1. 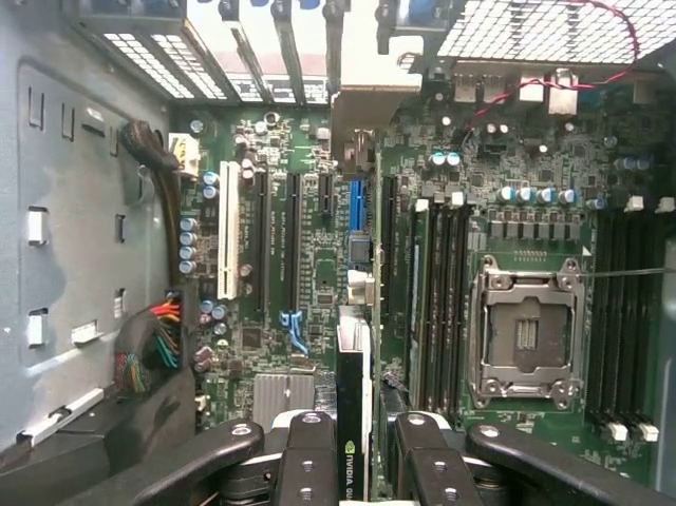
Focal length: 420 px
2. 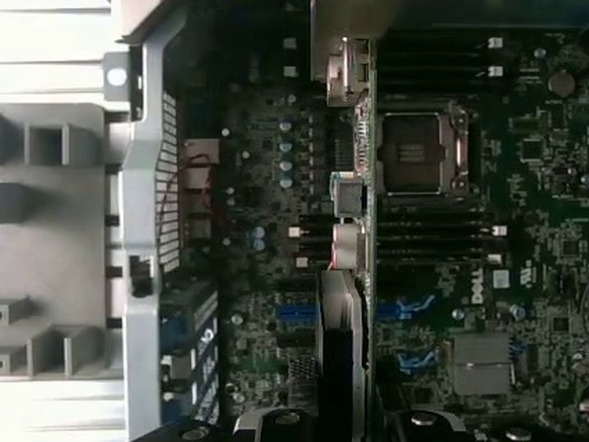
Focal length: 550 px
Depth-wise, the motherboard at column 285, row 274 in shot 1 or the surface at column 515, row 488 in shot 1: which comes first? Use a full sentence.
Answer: Out of the motherboard at column 285, row 274 in shot 1 and the surface at column 515, row 488 in shot 1, closest to the camera is the surface at column 515, row 488 in shot 1.
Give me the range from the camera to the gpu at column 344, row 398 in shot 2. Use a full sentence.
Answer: Measured from the camera, the gpu at column 344, row 398 in shot 2 is 13.2 centimeters away.
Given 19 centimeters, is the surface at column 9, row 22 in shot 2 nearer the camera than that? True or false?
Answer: False.
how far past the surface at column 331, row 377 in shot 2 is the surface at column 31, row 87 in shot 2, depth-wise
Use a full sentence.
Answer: Relative to the surface at column 331, row 377 in shot 2, the surface at column 31, row 87 in shot 2 is further back by 29.1 centimeters.
